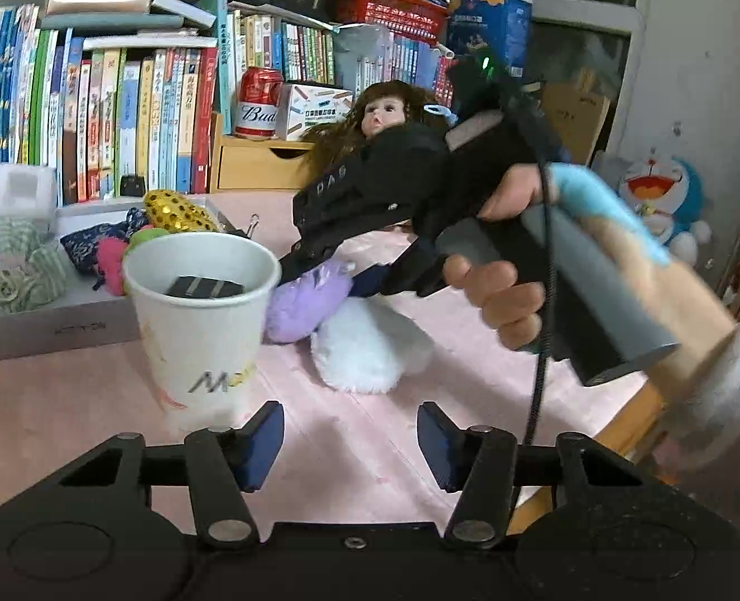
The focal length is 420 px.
Q: depth from camera for the beer can @ (258, 103)
Use a full sentence.
A: The camera sees the beer can @ (258, 103) at a depth of 55.9 centimeters.
Q: Would the spot at (105, 264) be more than 13 centimeters from the camera in this shot?
A: yes
Q: Distance of the spot at (208, 326) from the lens? Use a full sentence.
A: Along the camera's viewing axis, the spot at (208, 326) is 16.7 centimeters out.
Q: Distance of the beer can @ (258, 103) relative to the paper cup @ (204, 315)? Use a full sentence.
A: distance from the paper cup @ (204, 315) to the beer can @ (258, 103) is roughly 50.8 centimeters
Q: Which is more close to camera, the spot at (29, 424) or the white plush @ (366, 349)? Use a full sentence.
A: Comparing the spot at (29, 424) and the white plush @ (366, 349), the smaller distance from the camera belongs to the spot at (29, 424).
Q: Find the distance between the spot at (494, 503) and the white plush @ (366, 349). Use a full sentence.
A: The estimated distance from the white plush @ (366, 349) to the spot at (494, 503) is 20.0 centimeters.
Q: camera to the paper cup @ (204, 315) distance pls
Use a full sentence.
A: Along the camera's viewing axis, the paper cup @ (204, 315) is 16.2 centimeters out.
